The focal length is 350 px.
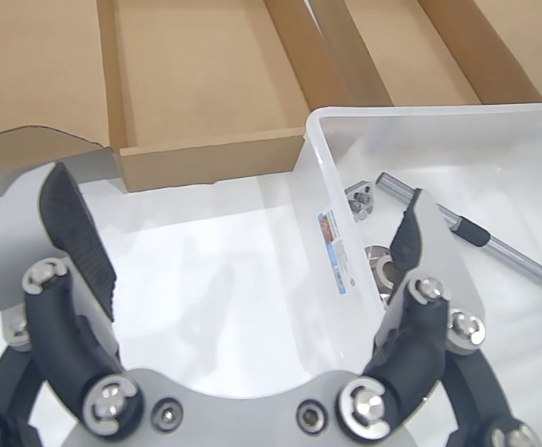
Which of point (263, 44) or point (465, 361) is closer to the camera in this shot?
point (465, 361)

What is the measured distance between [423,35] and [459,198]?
0.26m

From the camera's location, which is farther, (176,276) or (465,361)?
(176,276)

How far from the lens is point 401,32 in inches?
19.30

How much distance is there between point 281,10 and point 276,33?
2.8cm

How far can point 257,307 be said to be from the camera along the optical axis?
0.29 metres

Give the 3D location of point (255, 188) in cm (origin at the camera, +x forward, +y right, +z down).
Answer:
(33.1, -1.4, -3.3)

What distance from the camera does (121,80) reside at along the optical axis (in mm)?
325

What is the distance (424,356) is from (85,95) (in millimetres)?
281

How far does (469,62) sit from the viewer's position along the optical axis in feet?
1.57

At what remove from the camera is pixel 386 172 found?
38.6 centimetres

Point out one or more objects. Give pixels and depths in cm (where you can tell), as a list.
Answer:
- counter (214,269): 29.3 cm
- clear bin (438,111)

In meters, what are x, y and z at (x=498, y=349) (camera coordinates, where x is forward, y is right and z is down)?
(0.345, 0.204, 0.113)

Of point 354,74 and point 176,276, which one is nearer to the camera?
point 176,276

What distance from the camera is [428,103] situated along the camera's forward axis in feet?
1.46

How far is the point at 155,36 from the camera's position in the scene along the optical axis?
1.185 feet

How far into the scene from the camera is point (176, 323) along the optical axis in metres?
0.27

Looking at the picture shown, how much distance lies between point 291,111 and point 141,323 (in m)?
0.26
